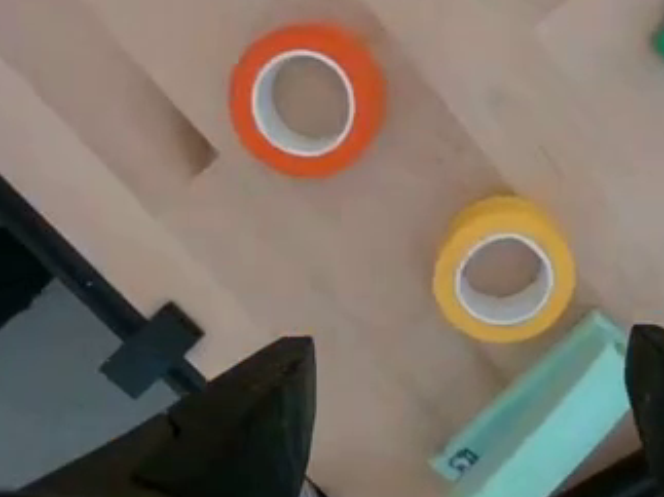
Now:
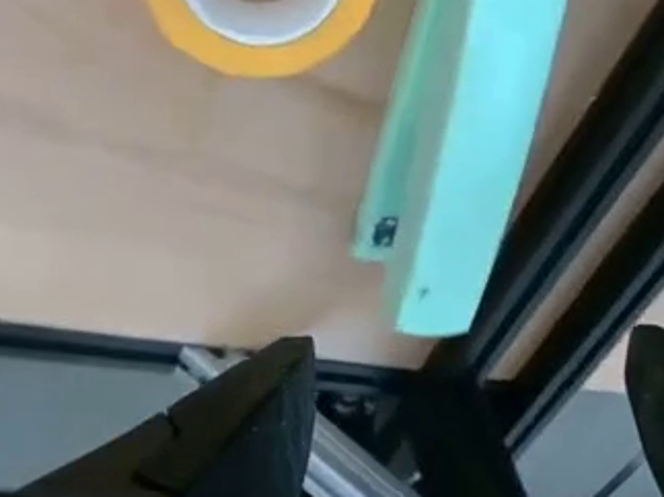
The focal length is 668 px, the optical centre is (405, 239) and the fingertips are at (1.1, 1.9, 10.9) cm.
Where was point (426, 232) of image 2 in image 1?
[500, 471]
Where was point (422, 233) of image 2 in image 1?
[498, 470]
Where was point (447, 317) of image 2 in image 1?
out of view
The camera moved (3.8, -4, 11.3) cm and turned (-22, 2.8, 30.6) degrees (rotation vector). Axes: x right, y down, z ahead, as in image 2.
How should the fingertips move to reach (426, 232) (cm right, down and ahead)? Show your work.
In image 1: (500, 471)
Lens distortion: small
Without the rotation = (500, 471) rotated by (22, -2.8, -30.6) degrees = (499, 149)
Shift in y = 149 − 232 = -83 px
Pixels from centre = 149 − 239 = -90 px
Depth = (focal length × move down − pixels from centre × move ahead) ÷ shift = (668 × (-4) − (-90) × 11.3) ÷ (-83) = (-2672 − (-1017)) ÷ (-83) = -1655 ÷ (-83) = 19.9 cm
Right of the camera = (x − centre x) × depth ÷ focal length = (426 − 405) × 19.9 ÷ 668 = 0.6 cm
Down from the camera = (y − centre y) × depth ÷ focal length = (232 − 239) × 19.9 ÷ 668 = -0.2 cm
Offset = (right, down, depth) − fingertips = (0.6, -0.2, 19.9) − (1.1, 1.9, 10.9) = (-0.5, -2.1, 9.0) cm
Is that point where the fingertips would close? no
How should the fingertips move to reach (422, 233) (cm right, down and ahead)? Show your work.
In image 1: (498, 470)
Lens distortion: small
Without the rotation = (498, 470) rotated by (22, -2.8, -30.6) degrees = (497, 149)
Shift in y = 149 − 233 = -84 px
Pixels from centre = 149 − 239 = -90 px
Depth = (focal length × move down − pixels from centre × move ahead) ÷ shift = (668 × (-4) − (-90) × 11.3) ÷ (-84) = (-2672 − (-1017)) ÷ (-84) = -1655 ÷ (-84) = 19.7 cm
Right of the camera = (x − centre x) × depth ÷ focal length = (422 − 405) × 19.7 ÷ 668 = 0.5 cm
Down from the camera = (y − centre y) × depth ÷ focal length = (233 − 239) × 19.7 ÷ 668 = -0.2 cm
Offset = (right, down, depth) − fingertips = (0.5, -0.2, 19.7) − (1.1, 1.9, 10.9) = (-0.6, -2.1, 8.8) cm
Is that point where the fingertips would close? no
